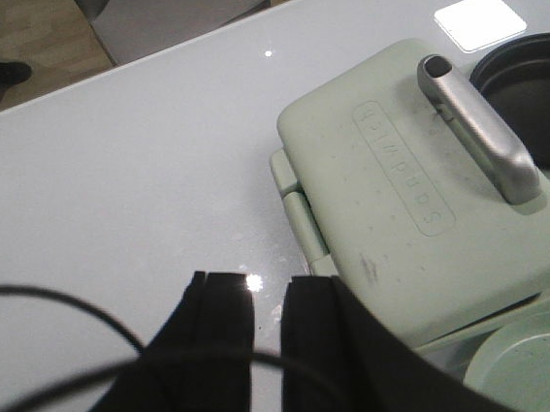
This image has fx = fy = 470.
The distance from the camera to point (152, 101) is 67.8cm.
The distance from the camera to point (176, 165) is 60.2cm.
The distance from the camera to point (314, 290) is 11.0cm.
The distance from the camera to point (391, 265) is 35.7cm.
